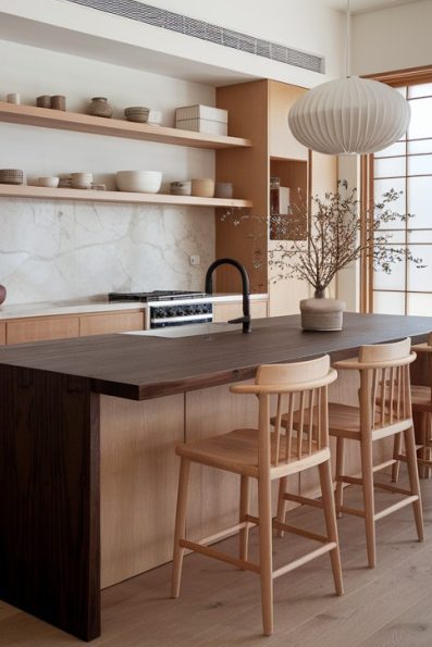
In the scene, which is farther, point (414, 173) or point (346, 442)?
point (414, 173)

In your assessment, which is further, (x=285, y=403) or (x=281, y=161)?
(x=281, y=161)

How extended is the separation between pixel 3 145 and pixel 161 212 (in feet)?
4.70

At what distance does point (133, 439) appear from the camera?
108 inches

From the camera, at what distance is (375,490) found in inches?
155

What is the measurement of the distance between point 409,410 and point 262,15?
369 cm

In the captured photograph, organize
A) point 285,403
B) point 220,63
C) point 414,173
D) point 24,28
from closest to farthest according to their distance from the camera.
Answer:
1. point 285,403
2. point 24,28
3. point 220,63
4. point 414,173

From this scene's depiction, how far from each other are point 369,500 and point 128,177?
2.98 metres

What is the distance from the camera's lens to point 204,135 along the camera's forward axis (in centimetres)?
556

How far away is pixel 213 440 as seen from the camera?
2.77 m

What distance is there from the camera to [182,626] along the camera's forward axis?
2504 millimetres

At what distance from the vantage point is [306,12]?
6226mm

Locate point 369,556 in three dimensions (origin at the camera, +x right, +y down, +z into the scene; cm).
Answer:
(55, 84, 299)

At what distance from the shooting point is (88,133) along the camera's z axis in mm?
5187

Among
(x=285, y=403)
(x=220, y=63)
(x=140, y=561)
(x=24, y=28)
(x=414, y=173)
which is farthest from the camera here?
(x=414, y=173)

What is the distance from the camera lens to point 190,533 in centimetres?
304

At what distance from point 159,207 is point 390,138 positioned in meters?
2.33

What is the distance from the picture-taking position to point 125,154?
5.50 meters

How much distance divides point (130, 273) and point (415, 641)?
3.58 meters

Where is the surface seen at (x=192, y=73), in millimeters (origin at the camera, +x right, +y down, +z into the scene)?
(-171, -1802, 5608)

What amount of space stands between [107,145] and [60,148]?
0.41m

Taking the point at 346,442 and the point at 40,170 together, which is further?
the point at 40,170

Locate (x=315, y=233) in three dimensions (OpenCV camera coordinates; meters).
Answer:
(0.79, -0.72, 6.34)
